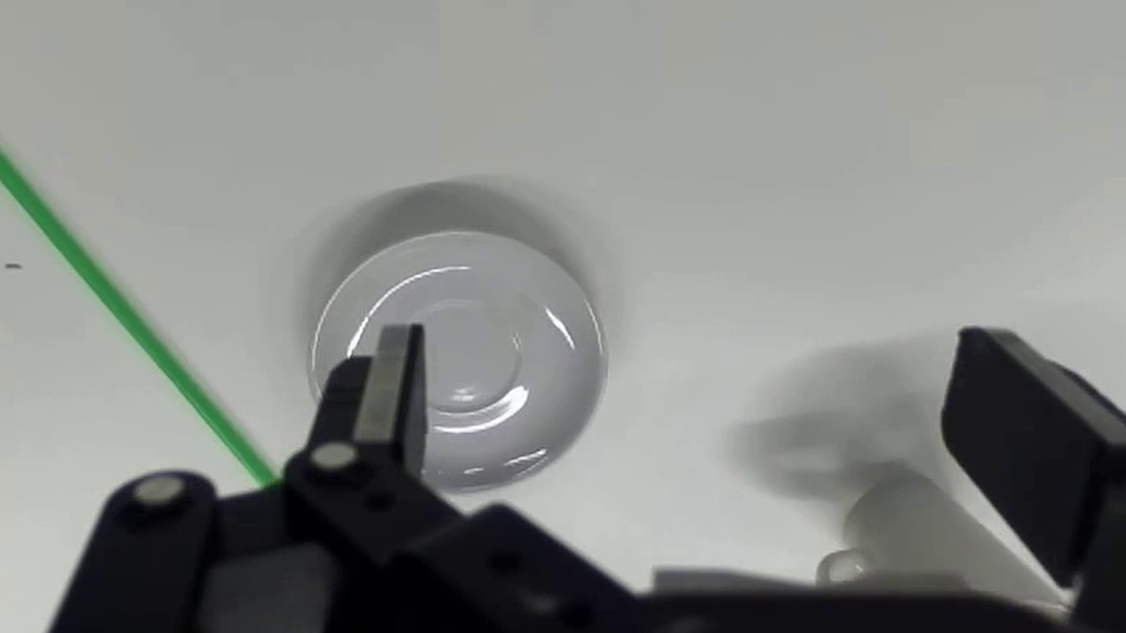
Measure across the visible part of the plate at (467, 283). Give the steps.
Actual size ≈ 14.3 cm
Edges: (359, 267), (574, 437)
Size in pixels = √((574 − 359)² + (437 − 267)²) = 274 px
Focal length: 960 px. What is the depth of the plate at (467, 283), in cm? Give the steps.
Distance = focal length × actual size ÷ size in pixels = 960 × 14.3 ÷ 274 = 50.1 cm
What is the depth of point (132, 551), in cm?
9.8
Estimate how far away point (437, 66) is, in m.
0.428
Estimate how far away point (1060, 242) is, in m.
0.472
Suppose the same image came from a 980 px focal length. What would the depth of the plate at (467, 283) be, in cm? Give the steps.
Distance = focal length × actual size ÷ size in pixels = 980 × 14.3 ÷ 274 = 51.1 cm
